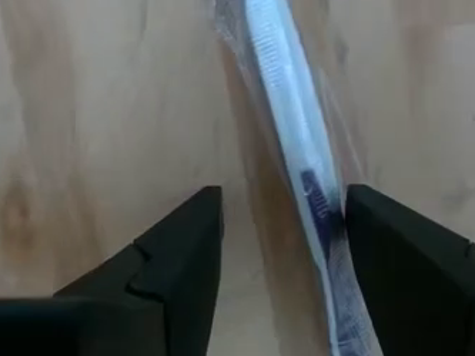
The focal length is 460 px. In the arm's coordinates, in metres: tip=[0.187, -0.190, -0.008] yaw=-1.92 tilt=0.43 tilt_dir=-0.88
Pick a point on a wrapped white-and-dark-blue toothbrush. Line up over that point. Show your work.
Wrapped white-and-dark-blue toothbrush: at (277, 73)
Where the gripper would land: (280, 199)
Offset right in the image ≈ -0.002 m
Offset up in the image ≈ 0.030 m
Image right, in the arm's axes = (cos(yaw), sin(yaw)) = (cos(-1.92), sin(-1.92)) = (-0.342, -0.940)
Image up, in the arm's axes = (-sin(yaw), cos(yaw)) = (0.940, -0.342)
Move = offset right × image right + offset up × image up = -0.002 × (-0.342, -0.940) + 0.030 × (0.940, -0.342) = (0.029, -0.008) m
Goal = tip + move = (0.187, -0.190) + (0.029, -0.008) = (0.216, -0.198) m
Length of the move = √(0.029² + (-0.008)²) = 0.030 m
Lined up to begin with (within 0.02 m)? 0.030 ≥ 0.02, so no
